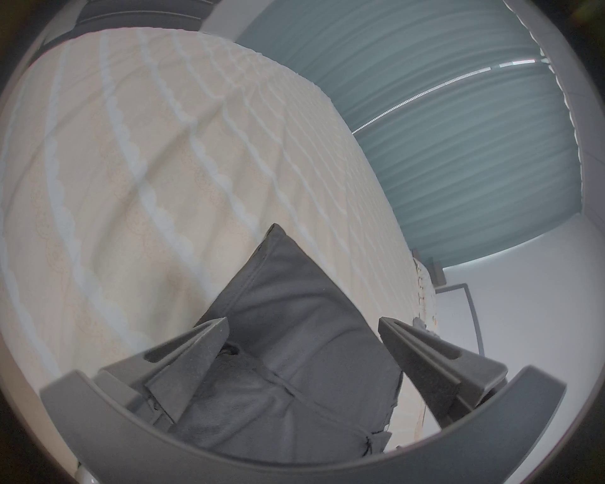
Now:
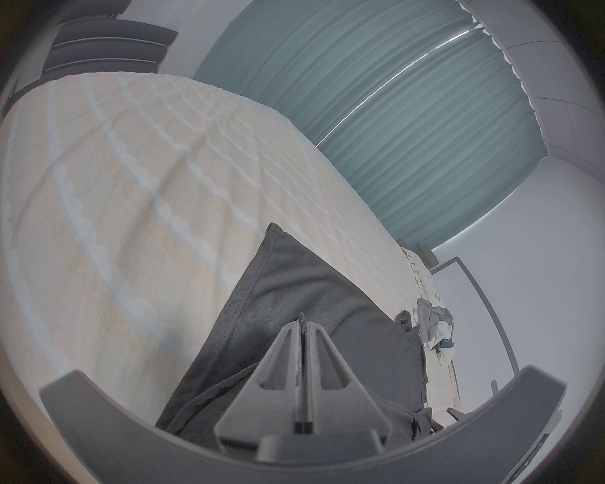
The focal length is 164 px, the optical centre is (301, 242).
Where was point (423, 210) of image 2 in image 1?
[446, 226]
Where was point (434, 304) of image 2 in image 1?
[428, 327]
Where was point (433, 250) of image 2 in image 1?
[444, 270]
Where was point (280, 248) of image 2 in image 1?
[278, 256]
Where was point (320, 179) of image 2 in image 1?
[347, 172]
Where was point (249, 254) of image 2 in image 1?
[239, 260]
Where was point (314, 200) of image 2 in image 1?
[335, 196]
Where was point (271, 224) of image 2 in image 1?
[274, 226]
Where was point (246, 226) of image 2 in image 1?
[243, 225]
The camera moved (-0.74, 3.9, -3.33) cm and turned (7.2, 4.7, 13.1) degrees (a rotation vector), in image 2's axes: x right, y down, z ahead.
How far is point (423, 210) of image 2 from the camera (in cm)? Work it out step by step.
Same point in image 1: (446, 226)
Lens distortion: too large to triangulate
Depth by eye ≈ 143.3 cm
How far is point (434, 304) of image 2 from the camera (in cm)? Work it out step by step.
Same point in image 1: (428, 327)
Lens distortion: too large to triangulate
Depth by eye ≈ 86.4 cm
